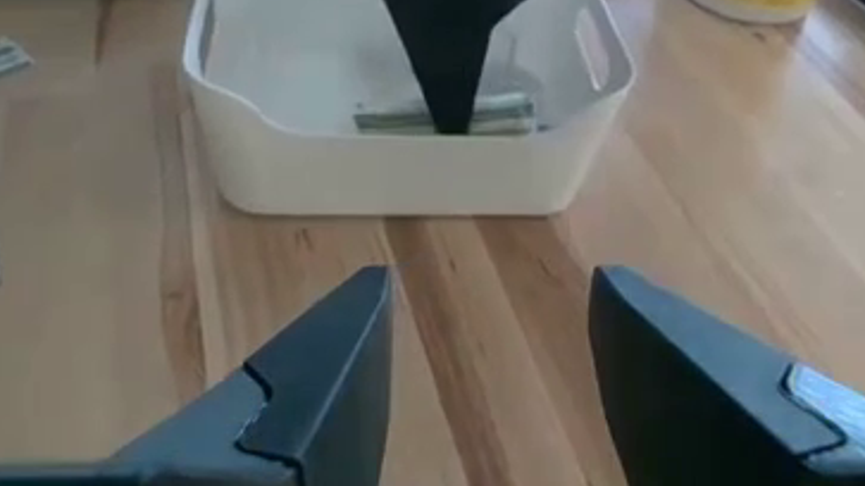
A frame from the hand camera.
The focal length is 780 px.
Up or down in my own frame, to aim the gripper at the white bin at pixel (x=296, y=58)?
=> down
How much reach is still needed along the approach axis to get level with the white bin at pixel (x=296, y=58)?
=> 35.1 cm
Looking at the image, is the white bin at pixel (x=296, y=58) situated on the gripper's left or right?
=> left
